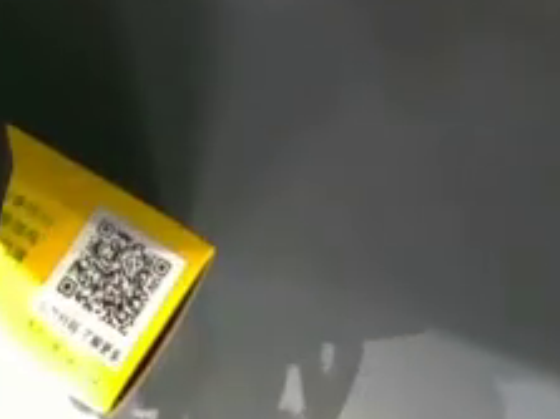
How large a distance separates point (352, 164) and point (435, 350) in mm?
50

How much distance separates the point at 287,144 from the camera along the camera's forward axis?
19.7 cm

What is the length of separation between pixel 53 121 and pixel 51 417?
0.225ft

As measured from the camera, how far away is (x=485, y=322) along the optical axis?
0.204 m

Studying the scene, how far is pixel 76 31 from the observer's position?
191 millimetres

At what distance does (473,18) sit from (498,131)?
0.097ft

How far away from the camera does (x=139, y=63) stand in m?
0.193

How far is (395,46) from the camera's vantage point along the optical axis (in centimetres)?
20.3

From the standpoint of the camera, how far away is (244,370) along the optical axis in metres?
0.193

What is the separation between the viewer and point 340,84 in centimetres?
20.0

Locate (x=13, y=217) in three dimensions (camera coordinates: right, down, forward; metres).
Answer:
(-0.046, 0.001, 0.140)

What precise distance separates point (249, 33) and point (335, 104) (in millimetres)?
27

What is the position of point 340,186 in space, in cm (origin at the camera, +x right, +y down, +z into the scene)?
(1.5, -0.6, 19.9)

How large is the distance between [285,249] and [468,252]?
0.152ft

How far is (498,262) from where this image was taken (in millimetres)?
205

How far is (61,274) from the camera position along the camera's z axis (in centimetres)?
13.8

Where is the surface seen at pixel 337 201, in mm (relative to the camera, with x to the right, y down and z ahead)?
(14, -2, 199)

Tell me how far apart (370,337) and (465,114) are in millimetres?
61
